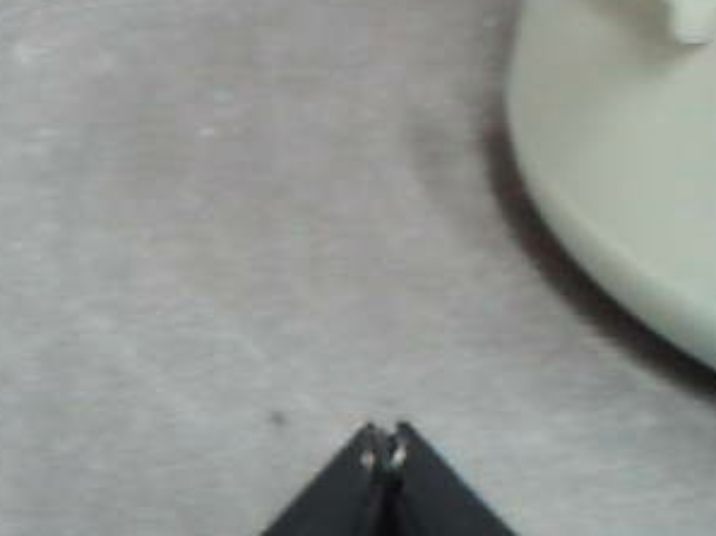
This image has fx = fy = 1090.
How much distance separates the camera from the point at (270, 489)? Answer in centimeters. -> 25.7 cm
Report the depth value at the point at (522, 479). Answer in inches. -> 10.4 in
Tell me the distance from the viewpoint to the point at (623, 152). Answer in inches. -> 10.4 in
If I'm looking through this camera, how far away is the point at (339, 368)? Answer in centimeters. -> 28.9 cm
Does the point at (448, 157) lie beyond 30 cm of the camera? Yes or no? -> yes
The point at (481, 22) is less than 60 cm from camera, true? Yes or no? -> yes
